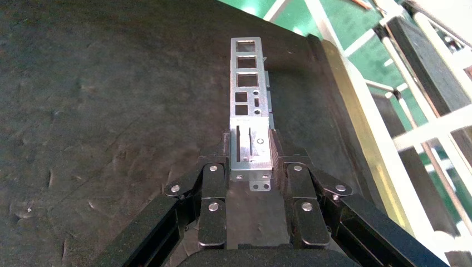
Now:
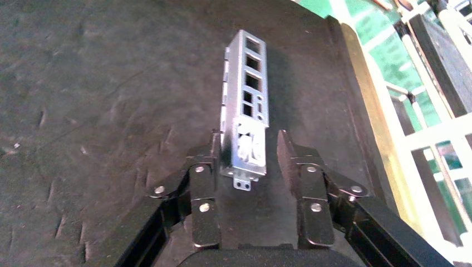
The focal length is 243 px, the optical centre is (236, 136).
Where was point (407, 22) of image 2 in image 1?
[385, 25]
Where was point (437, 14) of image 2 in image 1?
[412, 15]
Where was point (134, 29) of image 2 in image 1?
[128, 77]
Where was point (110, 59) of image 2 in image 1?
[108, 111]
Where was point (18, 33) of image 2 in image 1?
[21, 99]
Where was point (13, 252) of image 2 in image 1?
out of view
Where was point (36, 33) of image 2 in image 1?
[37, 96]
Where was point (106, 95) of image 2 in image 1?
[107, 147]
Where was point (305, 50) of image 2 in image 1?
[290, 72]
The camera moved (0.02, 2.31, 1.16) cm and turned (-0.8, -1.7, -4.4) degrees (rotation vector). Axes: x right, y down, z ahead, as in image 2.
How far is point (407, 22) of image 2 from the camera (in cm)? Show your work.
Match in image 1: (385, 25)
Lens distortion: small
With the camera's turn undone = (385, 25) rotated by (0.8, 1.7, 4.4) degrees = (405, 31)
Shift in y = 31 - 22 = 9 px, too small to triangulate
Depth ≈ 83.0 cm
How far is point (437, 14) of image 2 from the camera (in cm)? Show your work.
Match in image 1: (412, 15)
Lens distortion: small
With the camera's turn undone = (412, 15) rotated by (0.8, 1.7, 4.4) degrees = (434, 22)
Shift in y = 22 - 14 = 8 px, too small to triangulate
Depth ≈ 83.8 cm
